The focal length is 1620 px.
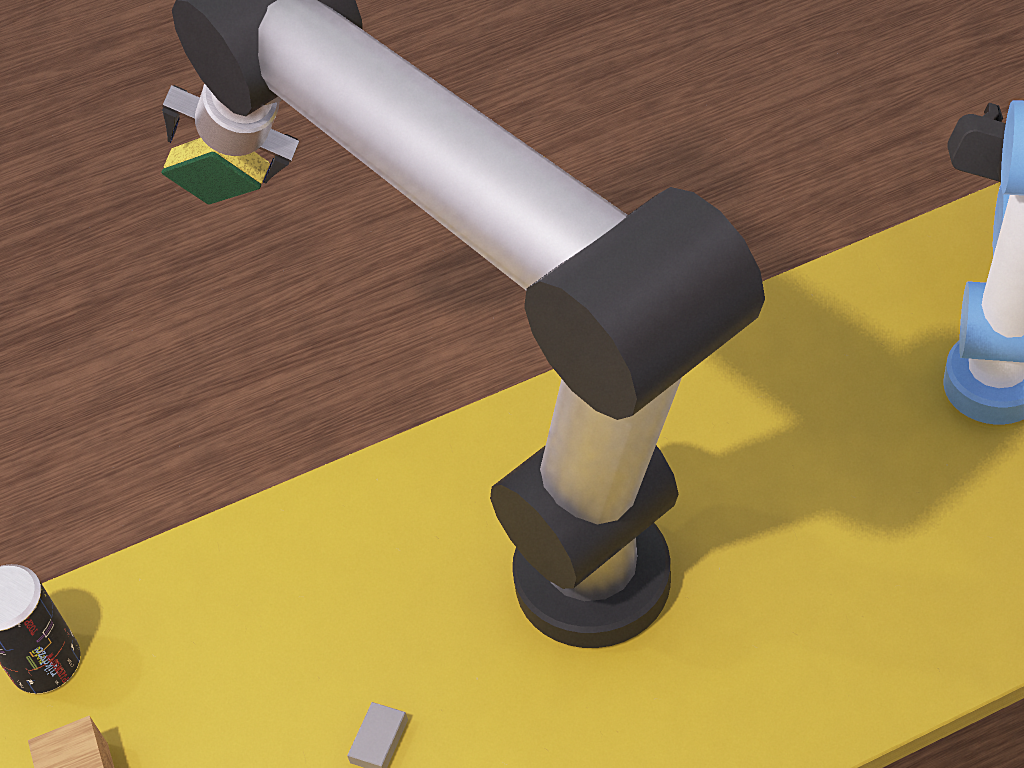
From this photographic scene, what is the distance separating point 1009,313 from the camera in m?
1.434

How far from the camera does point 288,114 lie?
2977mm

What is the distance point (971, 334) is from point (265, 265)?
5.012 feet

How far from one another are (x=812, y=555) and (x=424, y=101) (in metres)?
0.573

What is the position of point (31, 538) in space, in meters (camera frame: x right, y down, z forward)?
(-0.722, 0.232, 2.443)

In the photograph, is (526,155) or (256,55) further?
(256,55)

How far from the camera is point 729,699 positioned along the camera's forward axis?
1401mm

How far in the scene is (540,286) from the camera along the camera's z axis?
3.444 feet

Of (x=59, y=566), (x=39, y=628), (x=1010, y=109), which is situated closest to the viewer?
(x=1010, y=109)

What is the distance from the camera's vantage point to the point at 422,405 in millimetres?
2529

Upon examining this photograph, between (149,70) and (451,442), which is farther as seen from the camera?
(149,70)

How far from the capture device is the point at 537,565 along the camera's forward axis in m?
1.391

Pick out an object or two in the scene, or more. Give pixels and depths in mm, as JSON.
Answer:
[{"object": "sponge", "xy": [214, 171], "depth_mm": 1616}]

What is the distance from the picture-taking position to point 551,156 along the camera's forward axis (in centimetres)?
284.4

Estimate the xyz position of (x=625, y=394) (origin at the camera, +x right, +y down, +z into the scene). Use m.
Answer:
(0.073, 0.007, 1.044)

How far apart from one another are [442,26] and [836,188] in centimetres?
84.3

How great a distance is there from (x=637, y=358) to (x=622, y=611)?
0.458m

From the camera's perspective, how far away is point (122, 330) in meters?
2.686
